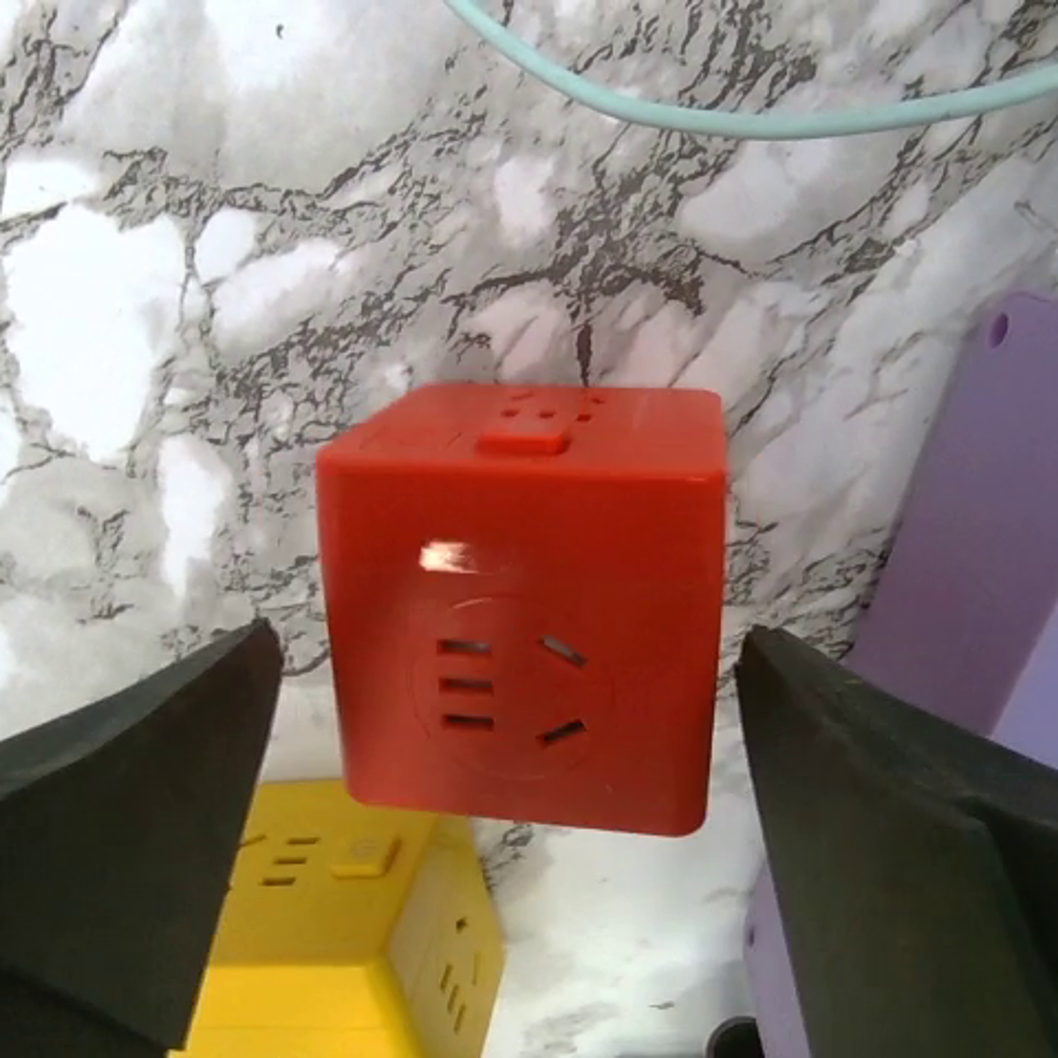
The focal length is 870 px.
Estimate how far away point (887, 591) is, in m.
0.171
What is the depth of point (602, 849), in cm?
21.5
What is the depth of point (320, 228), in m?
0.168
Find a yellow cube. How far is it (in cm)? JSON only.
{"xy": [355, 948], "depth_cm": 16.4}
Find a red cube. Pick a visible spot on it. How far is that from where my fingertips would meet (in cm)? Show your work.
Where the fingertips would meet: pixel (513, 648), depth: about 14.9 cm
Red cube: pixel (523, 538), depth: about 12.1 cm
Forward = object depth - fingertip depth = 12.1 - 14.9 = -2.8 cm
Right of the fingertips: about 0.3 cm
Down from the fingertips: about -1.9 cm
Distance = sqrt(forward^2 + right^2 + down^2) = sqrt((-2.8)^2 + 0.3^2 + (-1.9)^2) = 3.4 cm
